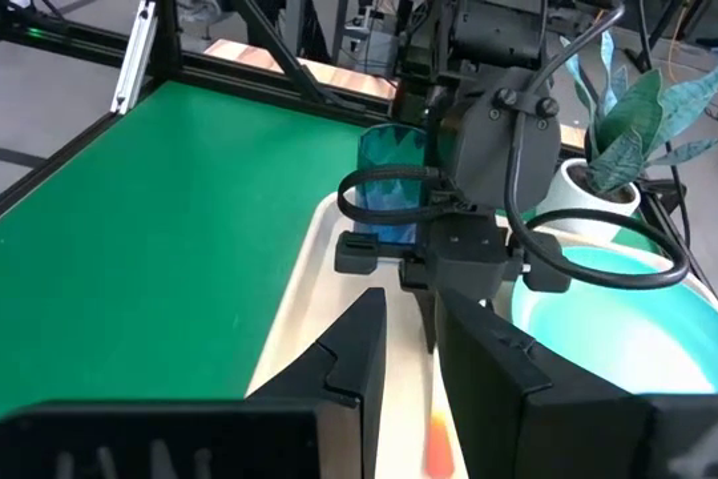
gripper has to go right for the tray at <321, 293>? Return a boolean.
False
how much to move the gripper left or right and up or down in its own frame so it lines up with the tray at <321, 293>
Left: 66 mm, then down: 138 mm.
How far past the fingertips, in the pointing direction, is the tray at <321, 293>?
270 mm.
